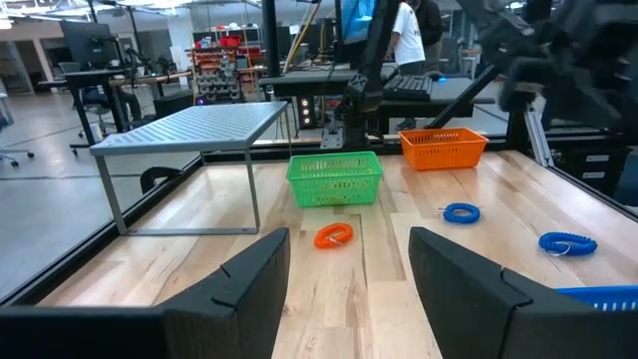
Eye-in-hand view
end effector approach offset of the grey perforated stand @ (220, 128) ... 38 centimeters
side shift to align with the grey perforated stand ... Left: 16 centimeters
